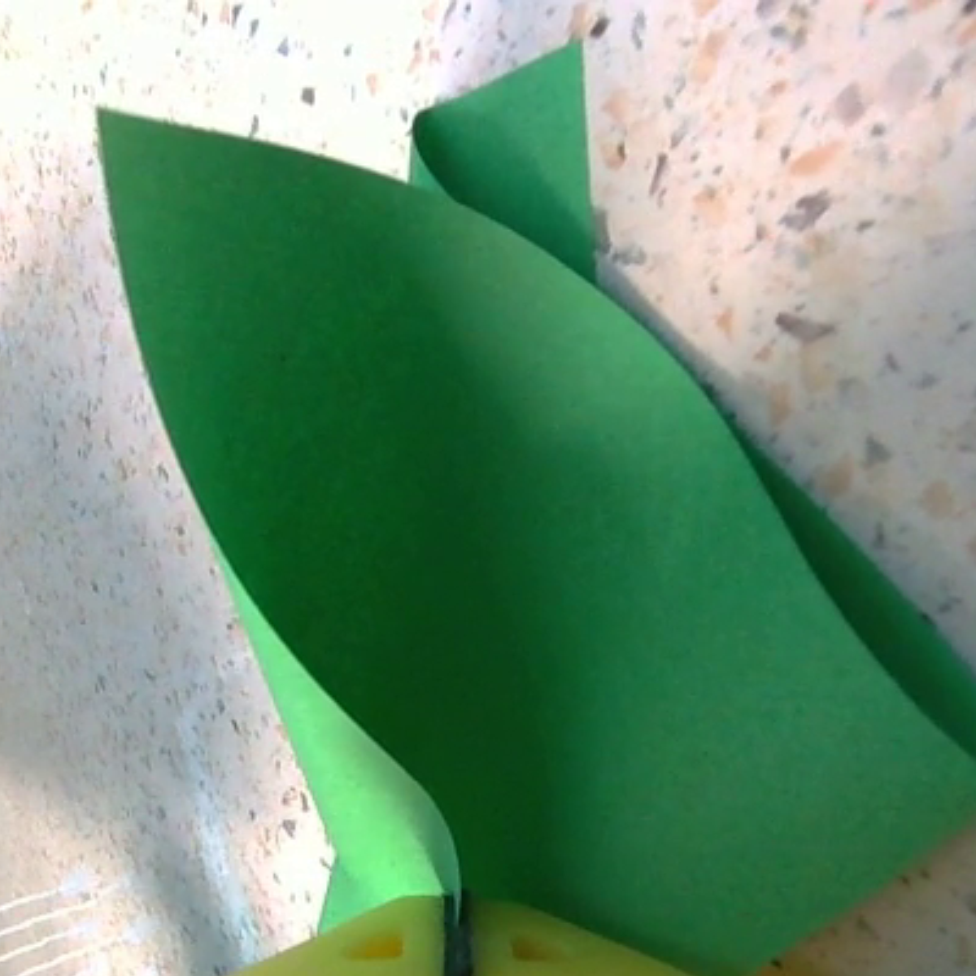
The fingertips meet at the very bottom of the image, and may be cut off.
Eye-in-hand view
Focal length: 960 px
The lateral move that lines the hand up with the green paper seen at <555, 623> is 0.008 metres right.
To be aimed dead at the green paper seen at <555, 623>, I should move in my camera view up.
